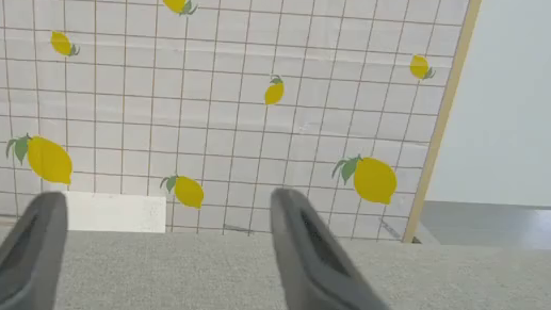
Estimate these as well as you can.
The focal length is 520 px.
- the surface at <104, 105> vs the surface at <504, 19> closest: the surface at <104, 105>
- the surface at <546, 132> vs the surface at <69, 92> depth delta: 16 in
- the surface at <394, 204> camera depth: 40 in
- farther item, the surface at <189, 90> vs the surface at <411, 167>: the surface at <411, 167>
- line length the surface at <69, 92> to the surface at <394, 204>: 24 in
